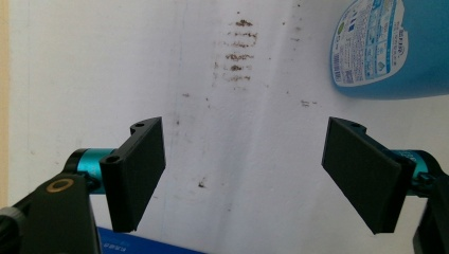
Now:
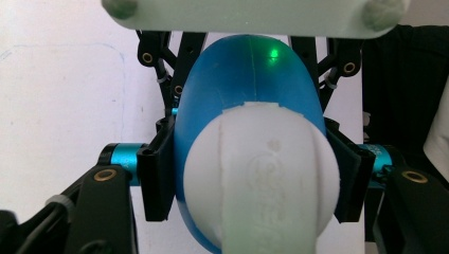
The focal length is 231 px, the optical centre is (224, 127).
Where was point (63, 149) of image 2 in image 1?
[107, 29]
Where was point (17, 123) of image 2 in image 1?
out of view
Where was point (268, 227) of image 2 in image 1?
out of view
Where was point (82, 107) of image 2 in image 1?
out of view
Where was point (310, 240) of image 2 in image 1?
moved
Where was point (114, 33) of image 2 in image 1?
out of view
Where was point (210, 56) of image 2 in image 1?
moved
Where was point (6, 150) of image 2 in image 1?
[42, 22]
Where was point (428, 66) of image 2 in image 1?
out of view
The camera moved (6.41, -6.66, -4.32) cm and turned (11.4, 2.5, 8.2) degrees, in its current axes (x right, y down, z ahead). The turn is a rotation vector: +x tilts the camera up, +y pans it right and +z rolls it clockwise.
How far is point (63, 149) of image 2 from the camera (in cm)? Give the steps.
Same point in image 1: (107, 29)
Lens distortion: small
Without the rotation = (107, 29) rotated by (-11.4, -2.5, -8.2) degrees = (92, 95)
Disparity in y = 95 - 149 = -54 px
Pixels from centre = 95 - 127 = -32 px
Depth = (focal length * move down - pixels from centre * move ahead) / disparity = (231 * (-6.66) - (-32) * (-4.32)) / (-54) = (-1538.46 - 138.24) / (-54) = -1676.7 / (-54) = 31.1 cm
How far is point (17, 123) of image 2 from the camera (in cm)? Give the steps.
Same point in image 1: out of view, so can't triangulate
Depth ~ 30.7 cm
